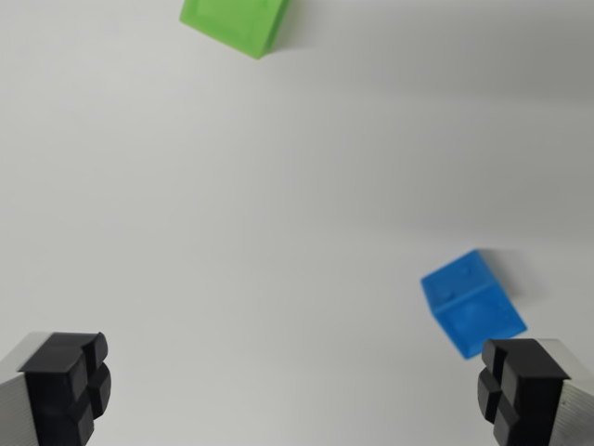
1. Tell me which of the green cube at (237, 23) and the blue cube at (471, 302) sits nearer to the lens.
the green cube
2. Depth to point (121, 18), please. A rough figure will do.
34 cm
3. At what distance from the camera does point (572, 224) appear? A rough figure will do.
39 cm
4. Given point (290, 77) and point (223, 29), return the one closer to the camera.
point (223, 29)
